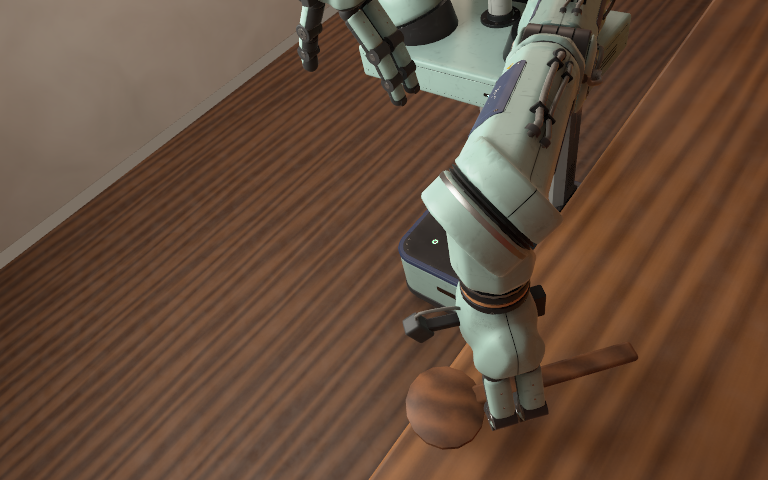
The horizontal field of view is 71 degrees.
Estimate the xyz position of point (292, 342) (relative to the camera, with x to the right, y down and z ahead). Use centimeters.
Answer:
(-31.7, 35.5, 187.3)

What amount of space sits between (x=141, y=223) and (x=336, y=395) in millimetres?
1315

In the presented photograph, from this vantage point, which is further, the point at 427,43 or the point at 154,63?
the point at 154,63

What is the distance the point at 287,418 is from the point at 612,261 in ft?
4.030

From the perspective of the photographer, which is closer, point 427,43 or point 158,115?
point 427,43

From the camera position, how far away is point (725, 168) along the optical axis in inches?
33.64

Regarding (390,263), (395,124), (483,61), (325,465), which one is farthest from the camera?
(395,124)

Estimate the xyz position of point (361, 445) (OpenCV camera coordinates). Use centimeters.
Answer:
(-6.6, 60.6, 159.4)

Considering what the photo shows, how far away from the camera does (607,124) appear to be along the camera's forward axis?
2.286m

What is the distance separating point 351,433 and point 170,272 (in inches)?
41.86

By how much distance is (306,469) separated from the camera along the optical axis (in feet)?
5.180

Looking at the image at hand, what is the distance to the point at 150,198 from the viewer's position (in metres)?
2.540

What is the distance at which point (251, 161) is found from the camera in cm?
257.9

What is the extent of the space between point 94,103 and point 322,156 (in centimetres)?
111.7

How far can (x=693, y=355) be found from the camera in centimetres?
67.2

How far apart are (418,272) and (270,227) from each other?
0.828 metres

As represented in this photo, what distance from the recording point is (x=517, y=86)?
1.536ft

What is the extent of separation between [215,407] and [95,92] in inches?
65.83

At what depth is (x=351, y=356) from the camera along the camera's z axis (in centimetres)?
179.4

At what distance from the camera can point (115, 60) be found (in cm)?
256.0

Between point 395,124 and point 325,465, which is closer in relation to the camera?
point 325,465

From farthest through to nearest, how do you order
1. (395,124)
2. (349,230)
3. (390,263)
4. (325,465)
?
1. (395,124)
2. (349,230)
3. (390,263)
4. (325,465)

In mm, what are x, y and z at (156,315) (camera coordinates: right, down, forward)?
(-870, 289, 2067)
